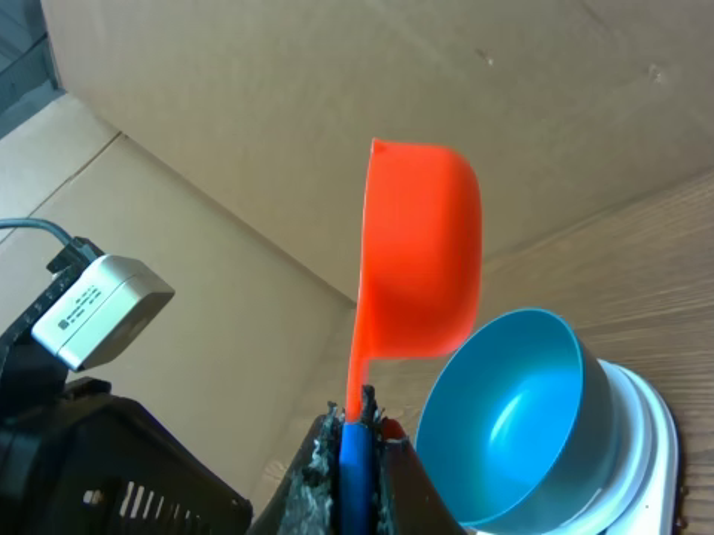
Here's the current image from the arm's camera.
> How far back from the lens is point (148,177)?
40.0 in
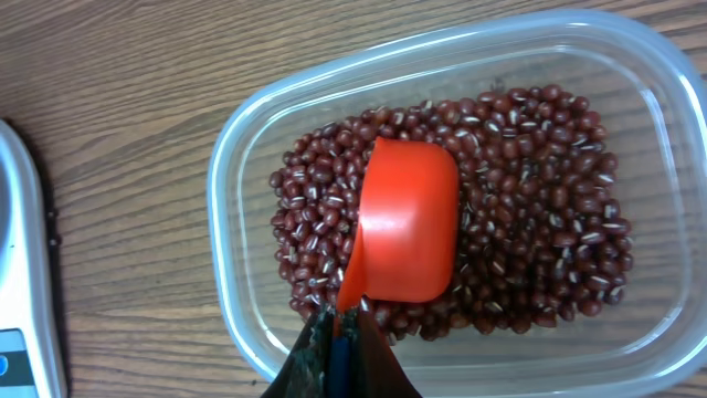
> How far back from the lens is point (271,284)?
8.1 in
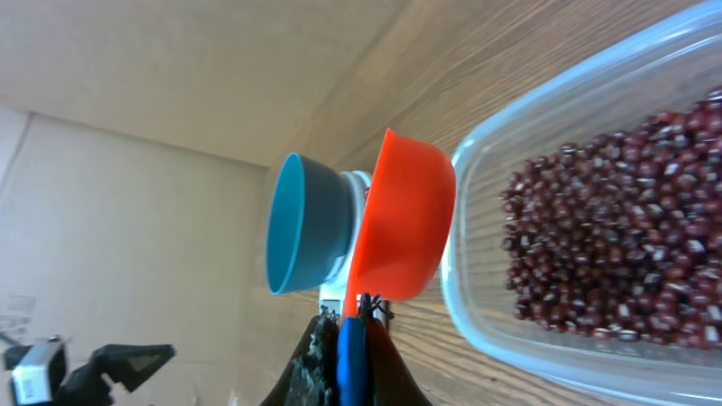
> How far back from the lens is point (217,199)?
46.4 in
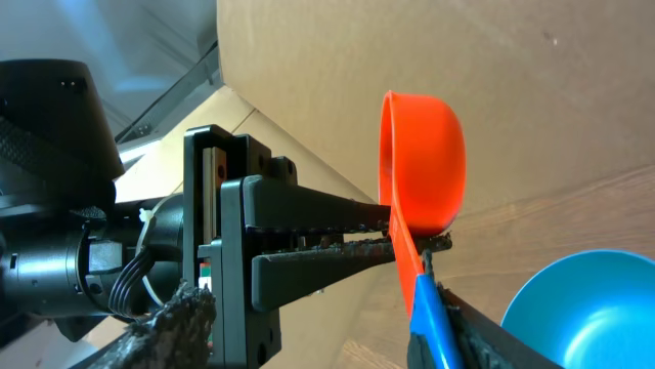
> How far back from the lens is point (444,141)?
4.7 in
